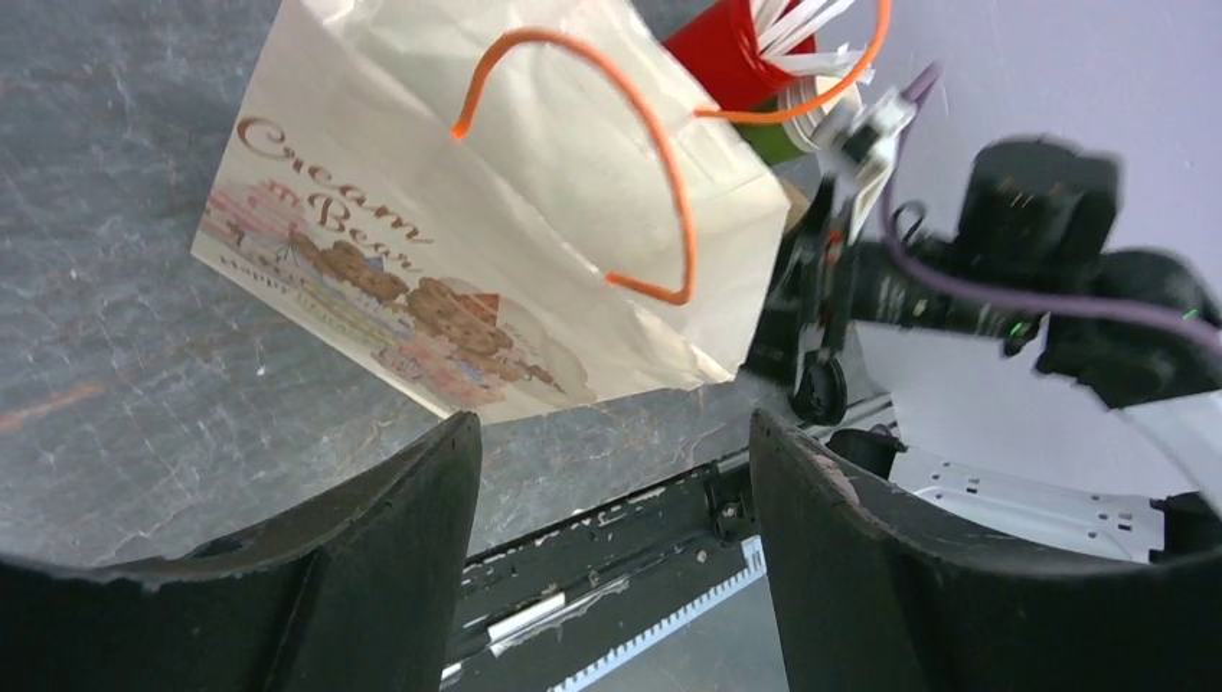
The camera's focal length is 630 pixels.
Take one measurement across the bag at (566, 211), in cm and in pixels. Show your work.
Physical span ≈ 29.7 cm
Opposite edges: (206, 211), (787, 211)
Span in the image = 787 - 206 = 581 px
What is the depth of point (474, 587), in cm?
46.3
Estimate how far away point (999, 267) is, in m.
0.34
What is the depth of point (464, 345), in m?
0.33
